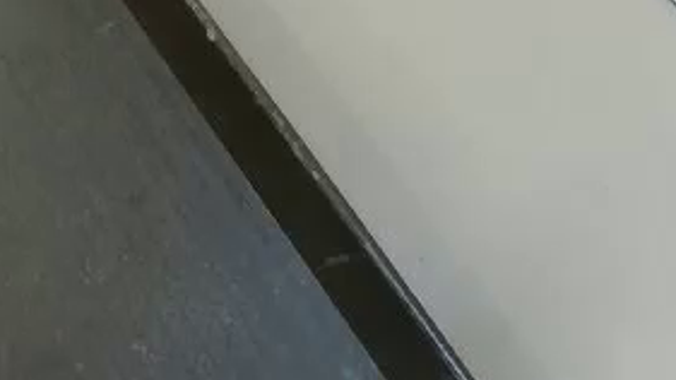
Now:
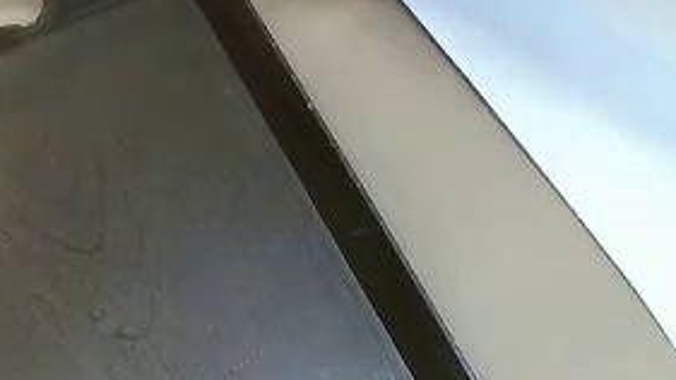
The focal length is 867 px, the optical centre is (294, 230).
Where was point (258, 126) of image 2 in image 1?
[158, 80]
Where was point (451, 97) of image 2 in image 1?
out of view
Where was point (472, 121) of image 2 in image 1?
out of view
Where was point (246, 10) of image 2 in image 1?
out of view
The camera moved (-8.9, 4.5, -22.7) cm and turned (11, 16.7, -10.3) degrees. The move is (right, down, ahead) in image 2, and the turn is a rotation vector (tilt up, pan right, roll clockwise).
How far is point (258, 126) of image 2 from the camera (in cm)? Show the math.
In image 1: (158, 80)
Lens distortion: small
Without the rotation = (158, 80) rotated by (-11, -16.7, 10.3) degrees = (-99, 195)
Shift in x = -99 - 258 = -357 px
Pixels from centre = -99 - 294 = -393 px
Depth = (focal length * move right - pixels from centre * move ahead) / shift = (867 * (-8.9) - (-393) * (-22.7)) / (-357) = (-7716.3 - 8921.1) / (-357) = -16637.4 / (-357) = 46.6 cm
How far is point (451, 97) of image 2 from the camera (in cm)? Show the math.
In image 1: out of view, so can't triangulate
Depth ≈ 49.8 cm
